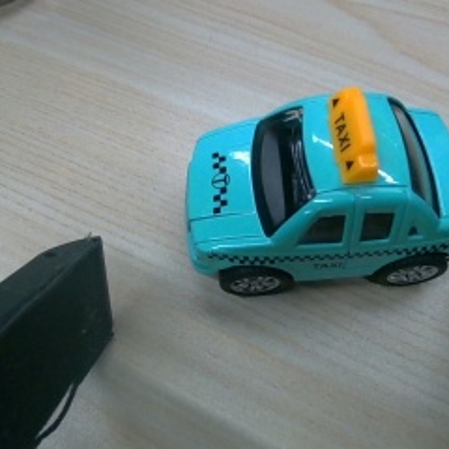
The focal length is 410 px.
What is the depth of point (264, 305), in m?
0.10
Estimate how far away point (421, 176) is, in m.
0.08
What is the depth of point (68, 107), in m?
0.13
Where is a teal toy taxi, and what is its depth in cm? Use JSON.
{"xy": [333, 195], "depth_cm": 7.7}
